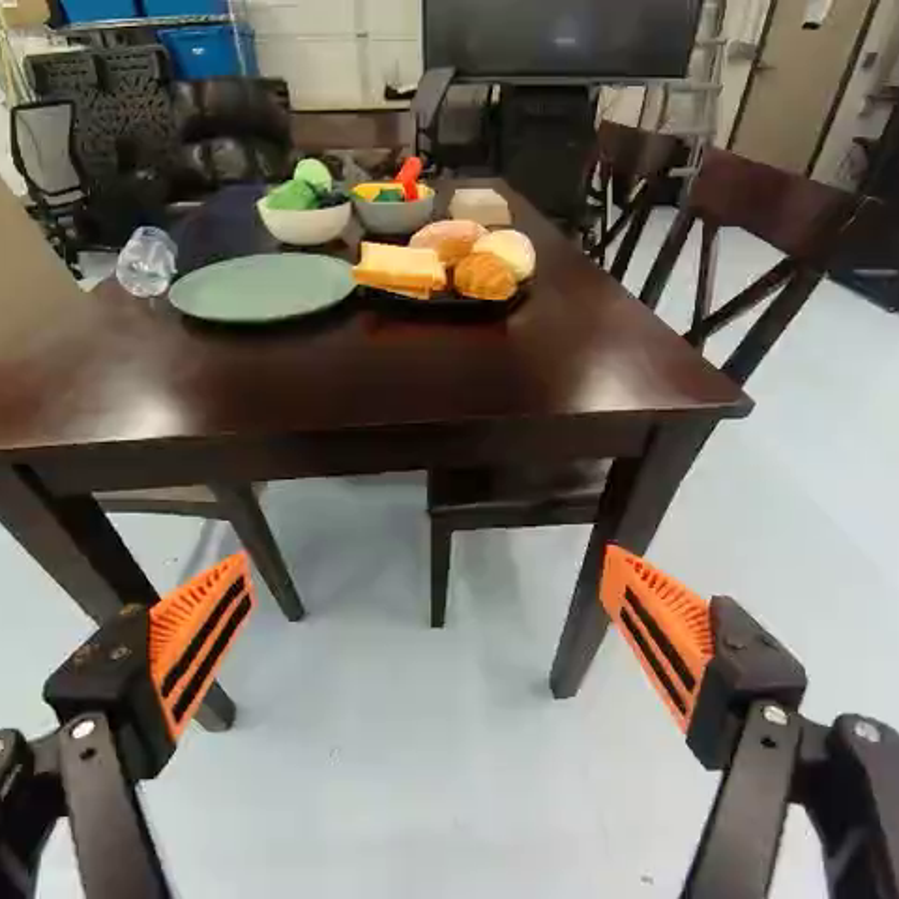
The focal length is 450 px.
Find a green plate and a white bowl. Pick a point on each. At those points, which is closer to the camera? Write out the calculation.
Green plate: at (272, 285), depth ~ 64.2 cm
White bowl: at (293, 225), depth ~ 76.7 cm
Compare the depths: 64.2 < 76.7
Closer: green plate
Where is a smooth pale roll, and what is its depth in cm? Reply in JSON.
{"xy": [510, 244], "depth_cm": 63.6}
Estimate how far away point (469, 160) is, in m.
3.29
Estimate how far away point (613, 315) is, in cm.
57.3
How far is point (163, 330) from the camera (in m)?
0.55
